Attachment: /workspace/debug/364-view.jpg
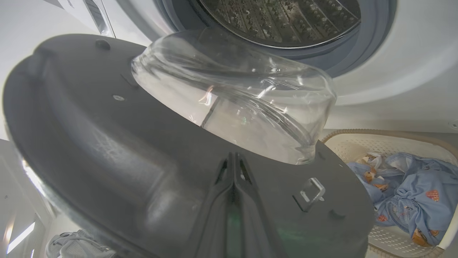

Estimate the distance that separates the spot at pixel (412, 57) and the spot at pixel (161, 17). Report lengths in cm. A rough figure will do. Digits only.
32
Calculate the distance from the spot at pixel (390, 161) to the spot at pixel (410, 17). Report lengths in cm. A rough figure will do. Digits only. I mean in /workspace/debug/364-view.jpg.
37
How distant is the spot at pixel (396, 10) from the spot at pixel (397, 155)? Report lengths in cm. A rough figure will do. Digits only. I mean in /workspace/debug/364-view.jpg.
35
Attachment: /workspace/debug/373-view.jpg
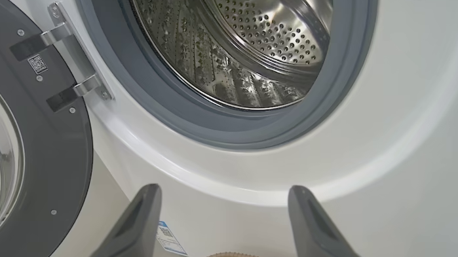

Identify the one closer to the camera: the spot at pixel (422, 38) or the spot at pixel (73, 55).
spot at pixel (422, 38)
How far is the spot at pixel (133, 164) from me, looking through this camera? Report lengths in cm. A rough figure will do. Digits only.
50
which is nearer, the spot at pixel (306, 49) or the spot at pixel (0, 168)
spot at pixel (0, 168)
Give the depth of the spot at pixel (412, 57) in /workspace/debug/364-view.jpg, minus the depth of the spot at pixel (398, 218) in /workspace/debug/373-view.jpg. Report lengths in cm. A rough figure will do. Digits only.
-13
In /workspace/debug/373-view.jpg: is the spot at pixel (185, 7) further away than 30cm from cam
yes
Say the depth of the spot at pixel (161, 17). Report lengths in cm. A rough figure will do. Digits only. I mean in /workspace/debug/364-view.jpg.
25
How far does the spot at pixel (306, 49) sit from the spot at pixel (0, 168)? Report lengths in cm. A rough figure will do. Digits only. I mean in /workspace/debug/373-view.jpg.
52
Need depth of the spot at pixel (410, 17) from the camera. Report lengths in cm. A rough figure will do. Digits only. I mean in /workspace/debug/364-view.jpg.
15
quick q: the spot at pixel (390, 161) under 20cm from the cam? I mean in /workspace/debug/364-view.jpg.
no
